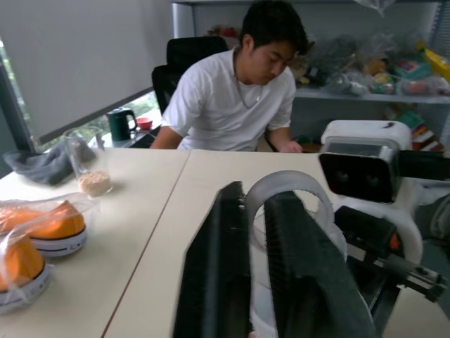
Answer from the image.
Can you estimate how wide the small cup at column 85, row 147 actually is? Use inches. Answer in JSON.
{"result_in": 2.5}
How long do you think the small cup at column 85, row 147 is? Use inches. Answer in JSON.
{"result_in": 5.4}
